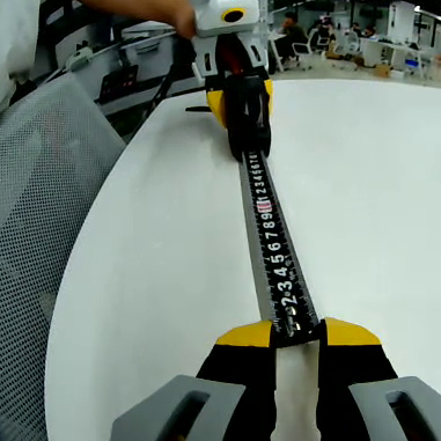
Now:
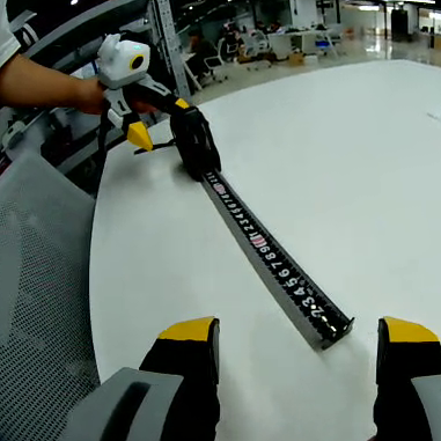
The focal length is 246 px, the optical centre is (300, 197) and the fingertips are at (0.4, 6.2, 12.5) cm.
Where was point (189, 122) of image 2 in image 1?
[245, 88]
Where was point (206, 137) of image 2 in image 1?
[261, 111]
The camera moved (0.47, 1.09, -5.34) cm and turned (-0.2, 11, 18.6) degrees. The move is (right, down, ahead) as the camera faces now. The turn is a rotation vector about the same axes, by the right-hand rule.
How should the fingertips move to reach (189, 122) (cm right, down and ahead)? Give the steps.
Same point in image 1: (245, 88)
Lens distortion: too large to triangulate
Depth by eye: about 28.4 cm
Right of the camera: about -14.3 cm
Down from the camera: about -9.7 cm
From the fingertips = (right, down, depth) - fingertips = (-14.3, -9.7, 28.4) - (0.4, 6.2, 12.5) = (-14.7, -15.9, 15.9) cm
Is that point where the fingertips would close? no
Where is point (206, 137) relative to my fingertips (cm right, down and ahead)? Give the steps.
Same point in image 1: (261, 111)
Lens distortion: too large to triangulate
Depth by eye: about 28.9 cm
Right of the camera: about -11.9 cm
Down from the camera: about -7.6 cm
From the fingertips = (right, down, depth) - fingertips = (-11.9, -7.6, 28.9) - (0.4, 6.2, 12.5) = (-12.3, -13.8, 16.4) cm
Is that point where the fingertips would close? no
